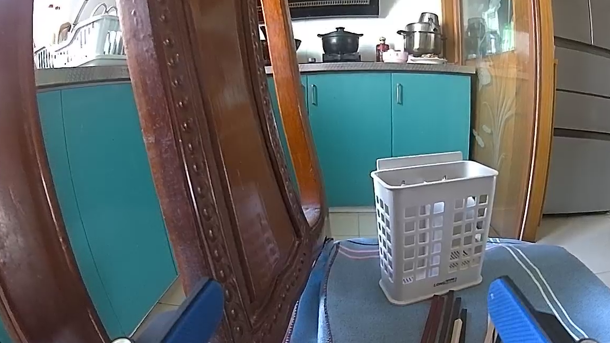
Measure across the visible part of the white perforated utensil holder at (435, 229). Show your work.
True size ~ 18.2 cm
Edge pixels: (433, 154), (443, 294)
Size in pixels = sqrt((443 - 433)**2 + (294 - 154)**2) = 140 px
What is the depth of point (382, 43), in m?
1.87
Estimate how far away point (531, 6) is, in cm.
89.5
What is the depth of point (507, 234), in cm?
123.9
